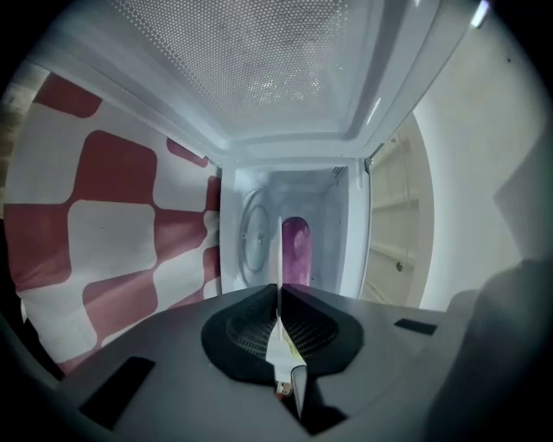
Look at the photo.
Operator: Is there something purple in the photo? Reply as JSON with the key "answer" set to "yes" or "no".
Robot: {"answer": "yes"}
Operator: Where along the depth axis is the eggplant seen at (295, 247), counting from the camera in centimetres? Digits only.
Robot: 14.8
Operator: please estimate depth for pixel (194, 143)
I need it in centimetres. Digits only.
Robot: 14.3
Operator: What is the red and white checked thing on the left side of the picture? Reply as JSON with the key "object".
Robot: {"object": "cloth"}
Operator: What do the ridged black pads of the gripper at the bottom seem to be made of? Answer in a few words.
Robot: Rubber or soft plastic
